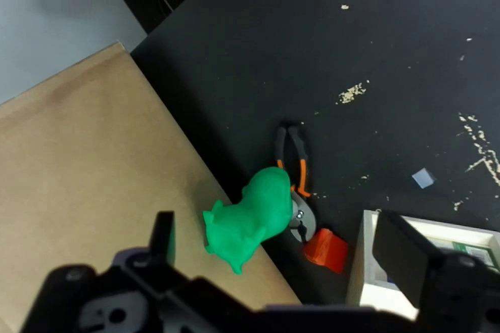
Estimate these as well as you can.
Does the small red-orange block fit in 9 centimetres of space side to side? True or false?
true

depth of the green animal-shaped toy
43 centimetres

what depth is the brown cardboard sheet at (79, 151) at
39 centimetres

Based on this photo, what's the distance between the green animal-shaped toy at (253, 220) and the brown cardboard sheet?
21 centimetres

